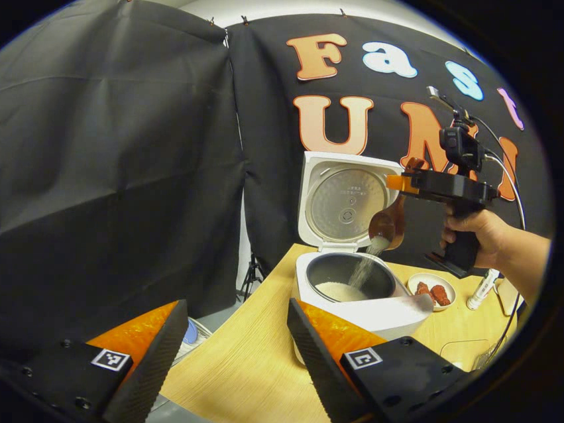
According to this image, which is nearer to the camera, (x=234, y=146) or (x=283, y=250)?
(x=234, y=146)

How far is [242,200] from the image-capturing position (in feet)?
3.612

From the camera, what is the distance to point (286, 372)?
0.298m

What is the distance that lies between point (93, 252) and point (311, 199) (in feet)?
1.889

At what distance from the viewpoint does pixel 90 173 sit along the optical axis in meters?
0.353

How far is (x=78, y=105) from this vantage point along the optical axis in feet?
0.906

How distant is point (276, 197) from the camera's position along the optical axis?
104.5 cm

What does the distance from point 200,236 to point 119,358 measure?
0.814m

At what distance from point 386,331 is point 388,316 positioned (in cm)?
2.8

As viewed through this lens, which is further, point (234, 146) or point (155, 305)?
point (234, 146)

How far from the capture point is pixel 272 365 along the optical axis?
1.028 feet

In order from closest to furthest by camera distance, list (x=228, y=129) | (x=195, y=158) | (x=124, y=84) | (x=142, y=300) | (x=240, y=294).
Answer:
(x=124, y=84) < (x=142, y=300) < (x=195, y=158) < (x=228, y=129) < (x=240, y=294)

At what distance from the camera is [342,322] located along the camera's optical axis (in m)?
0.109

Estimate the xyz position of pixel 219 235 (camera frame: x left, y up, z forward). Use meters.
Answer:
(0.286, -0.123, 0.932)

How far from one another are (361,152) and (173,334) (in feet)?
2.808

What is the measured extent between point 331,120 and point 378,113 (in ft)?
0.689

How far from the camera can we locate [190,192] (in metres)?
0.721

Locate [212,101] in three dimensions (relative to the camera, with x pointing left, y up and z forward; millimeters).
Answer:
(266, 538, 757)

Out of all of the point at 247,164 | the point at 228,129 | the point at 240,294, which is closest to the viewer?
the point at 228,129

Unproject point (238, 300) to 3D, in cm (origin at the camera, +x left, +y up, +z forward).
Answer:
(26.6, -66.8, 127.0)

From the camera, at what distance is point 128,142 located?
0.445 meters

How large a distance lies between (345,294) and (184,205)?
622 mm

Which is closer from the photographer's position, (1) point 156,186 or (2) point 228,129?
(1) point 156,186
